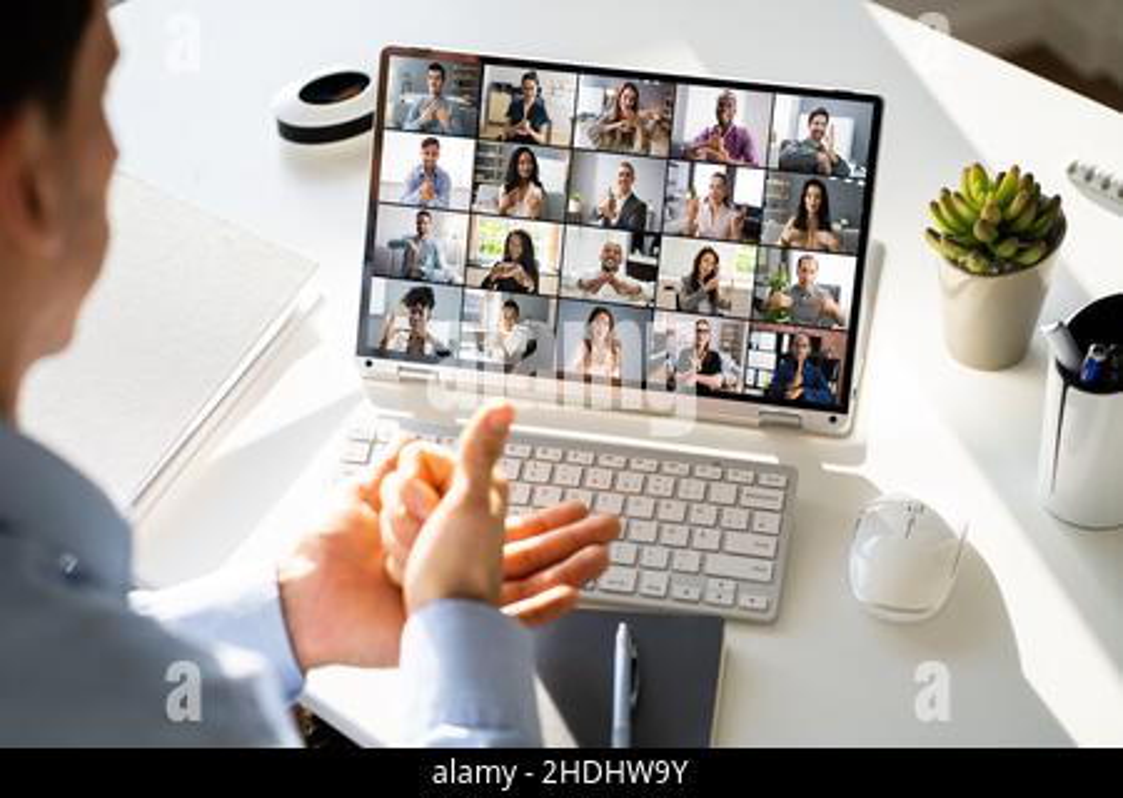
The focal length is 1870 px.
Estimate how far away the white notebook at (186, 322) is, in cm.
152.6
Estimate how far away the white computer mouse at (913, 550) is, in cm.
130.9
